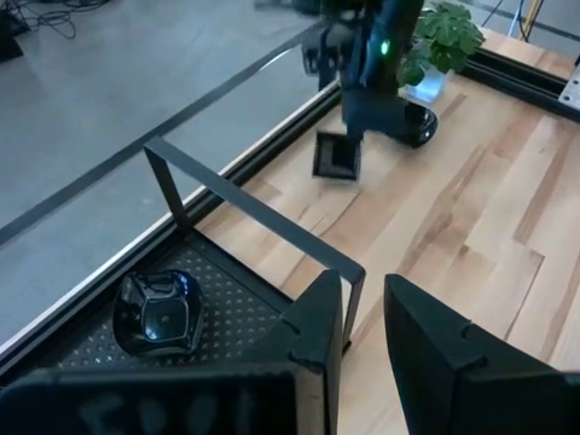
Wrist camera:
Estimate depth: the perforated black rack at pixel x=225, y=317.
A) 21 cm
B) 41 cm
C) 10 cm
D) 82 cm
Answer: B
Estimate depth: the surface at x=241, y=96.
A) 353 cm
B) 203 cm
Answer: B
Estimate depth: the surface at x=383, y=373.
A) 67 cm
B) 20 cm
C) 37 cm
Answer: C
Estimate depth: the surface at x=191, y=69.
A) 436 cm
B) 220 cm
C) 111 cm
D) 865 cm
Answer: B
